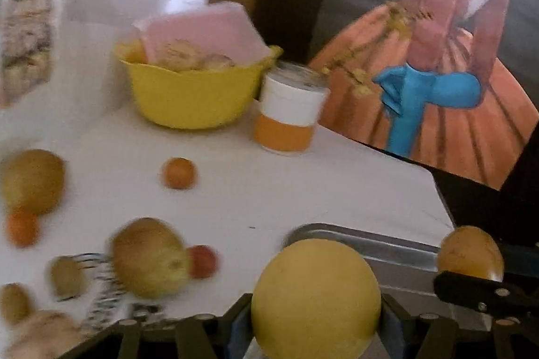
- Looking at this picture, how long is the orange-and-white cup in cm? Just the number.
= 11.3
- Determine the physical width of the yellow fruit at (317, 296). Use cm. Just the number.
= 5.2
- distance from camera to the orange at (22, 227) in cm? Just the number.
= 18.9
